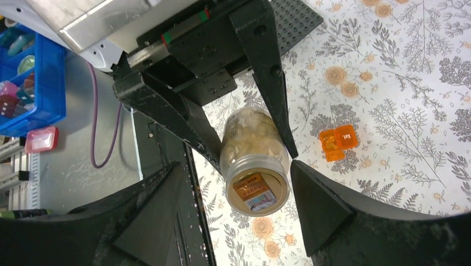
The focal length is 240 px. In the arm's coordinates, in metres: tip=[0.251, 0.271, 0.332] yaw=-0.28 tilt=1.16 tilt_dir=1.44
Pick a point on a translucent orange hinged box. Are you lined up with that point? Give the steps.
Translucent orange hinged box: at (338, 142)
Where the gripper would land, going straight down: (236, 165)
Offset right in the image ≈ 0.083 m
Offset up in the image ≈ 0.076 m
Image right, in the arm's axes = (cos(yaw), sin(yaw)) = (cos(-0.28), sin(-0.28)) = (0.961, -0.276)
Image up, in the arm's axes = (-sin(yaw), cos(yaw)) = (0.276, 0.961)
Move = offset right × image right + offset up × image up = 0.083 × (0.961, -0.276) + 0.076 × (0.276, 0.961) = (0.101, 0.050) m
Target = tip + move = (0.251, 0.271) + (0.101, 0.050) = (0.352, 0.321) m
Length of the move = √(0.101² + 0.050²) = 0.113 m
Lined up (within 0.02 m)? 0.113 ≥ 0.02, so no
